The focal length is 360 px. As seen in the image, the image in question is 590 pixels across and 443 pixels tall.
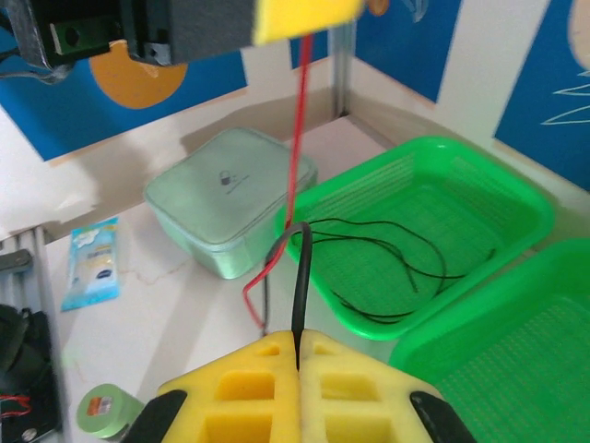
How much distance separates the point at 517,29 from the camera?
0.486 metres

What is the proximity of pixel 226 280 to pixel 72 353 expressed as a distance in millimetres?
252

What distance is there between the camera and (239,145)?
695 mm

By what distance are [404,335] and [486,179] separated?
33.1 centimetres

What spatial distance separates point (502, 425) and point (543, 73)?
0.456 metres

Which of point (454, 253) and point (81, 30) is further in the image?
point (454, 253)

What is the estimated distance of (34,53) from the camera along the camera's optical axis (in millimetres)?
115

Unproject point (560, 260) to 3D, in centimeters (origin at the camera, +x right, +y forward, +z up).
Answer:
(36.1, 48.4, -5.3)

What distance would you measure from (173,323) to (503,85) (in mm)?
619

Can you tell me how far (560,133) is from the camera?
0.495m

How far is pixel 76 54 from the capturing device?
12.3cm

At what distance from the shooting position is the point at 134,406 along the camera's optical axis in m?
0.410

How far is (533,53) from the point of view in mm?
483

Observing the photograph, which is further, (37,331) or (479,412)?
(37,331)

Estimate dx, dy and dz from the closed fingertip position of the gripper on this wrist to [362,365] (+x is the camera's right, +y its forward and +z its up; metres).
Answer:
(0.013, -0.021, 0.005)

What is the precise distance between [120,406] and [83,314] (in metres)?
0.257

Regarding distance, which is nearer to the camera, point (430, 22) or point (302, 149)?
point (430, 22)

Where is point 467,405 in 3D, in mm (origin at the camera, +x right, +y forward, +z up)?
(219, 450, -231)

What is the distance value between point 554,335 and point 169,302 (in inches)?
22.46

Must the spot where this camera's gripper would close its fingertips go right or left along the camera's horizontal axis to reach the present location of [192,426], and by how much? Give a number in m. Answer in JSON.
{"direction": "left", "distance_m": 0.017}

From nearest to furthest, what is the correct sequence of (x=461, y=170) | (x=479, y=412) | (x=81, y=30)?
(x=81, y=30), (x=479, y=412), (x=461, y=170)

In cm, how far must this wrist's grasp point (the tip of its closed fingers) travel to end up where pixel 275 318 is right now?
47.3

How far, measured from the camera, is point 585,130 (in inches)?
18.42

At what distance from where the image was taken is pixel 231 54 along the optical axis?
0.703m

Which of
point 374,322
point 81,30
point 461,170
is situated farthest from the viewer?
point 461,170

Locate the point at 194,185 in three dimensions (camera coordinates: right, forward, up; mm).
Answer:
(-174, 634, 62)

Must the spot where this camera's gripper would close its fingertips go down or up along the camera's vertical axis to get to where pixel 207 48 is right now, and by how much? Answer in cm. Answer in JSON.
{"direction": "up", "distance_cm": 9.3}
